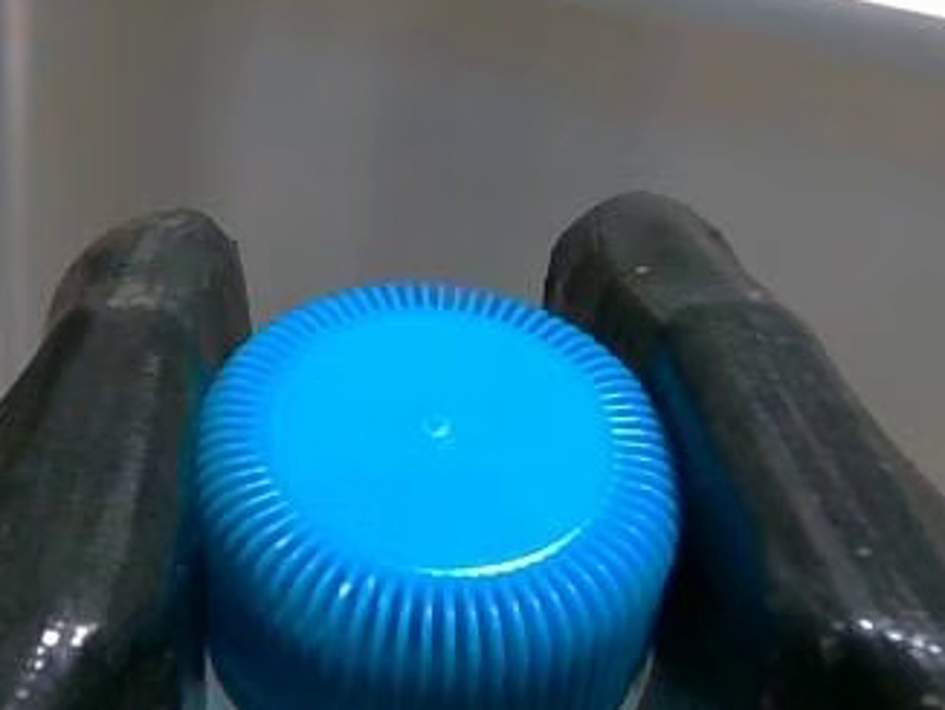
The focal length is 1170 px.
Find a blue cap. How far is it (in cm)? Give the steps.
Position in the image: (442, 491)
Endpoints: (207, 543), (673, 543)
Apparent size = 673 - 207 = 466 px
True size ≈ 2.7 cm
Depth = focal length · true size / apparent size = 1170 · 2.7 / 466 = 6.8 cm
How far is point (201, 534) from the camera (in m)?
0.067
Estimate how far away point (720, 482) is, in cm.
6.5
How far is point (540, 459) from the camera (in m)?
0.069
